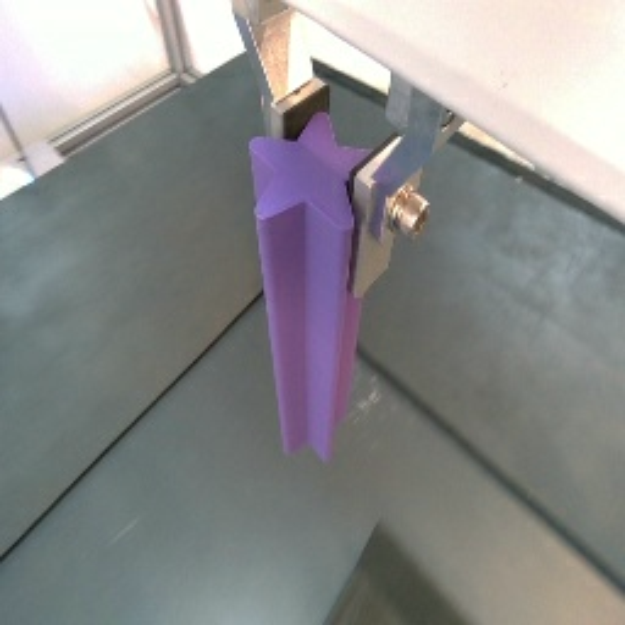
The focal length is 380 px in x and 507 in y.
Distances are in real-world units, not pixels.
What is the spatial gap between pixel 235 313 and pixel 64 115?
2.010ft

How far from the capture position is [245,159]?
19.18 inches

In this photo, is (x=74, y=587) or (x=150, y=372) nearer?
(x=74, y=587)

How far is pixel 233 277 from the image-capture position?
0.478 metres

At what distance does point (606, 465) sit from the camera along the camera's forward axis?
0.334 metres

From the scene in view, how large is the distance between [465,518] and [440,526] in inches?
0.98

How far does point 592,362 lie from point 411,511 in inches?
7.60

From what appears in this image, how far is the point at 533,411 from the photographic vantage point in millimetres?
362

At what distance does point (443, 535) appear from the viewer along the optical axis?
35.7 centimetres

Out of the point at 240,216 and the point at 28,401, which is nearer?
the point at 28,401

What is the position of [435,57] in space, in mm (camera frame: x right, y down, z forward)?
(25, -38, 74)

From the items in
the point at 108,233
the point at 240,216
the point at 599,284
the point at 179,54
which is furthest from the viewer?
the point at 179,54

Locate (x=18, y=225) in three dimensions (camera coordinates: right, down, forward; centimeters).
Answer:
(-27.4, -6.4, 36.1)

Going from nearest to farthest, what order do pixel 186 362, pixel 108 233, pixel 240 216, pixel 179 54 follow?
pixel 108 233 → pixel 186 362 → pixel 240 216 → pixel 179 54

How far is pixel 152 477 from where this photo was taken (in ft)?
1.283

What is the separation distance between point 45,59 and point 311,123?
0.848 m

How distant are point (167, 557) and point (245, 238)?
282 mm

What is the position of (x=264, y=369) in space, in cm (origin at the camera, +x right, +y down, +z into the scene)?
(-4.7, 4.8, 45.1)

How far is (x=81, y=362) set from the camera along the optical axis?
38.9cm

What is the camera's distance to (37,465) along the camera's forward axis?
369 mm

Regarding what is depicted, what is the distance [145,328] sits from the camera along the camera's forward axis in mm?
421

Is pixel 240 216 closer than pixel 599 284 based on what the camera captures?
No

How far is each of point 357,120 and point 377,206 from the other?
405mm
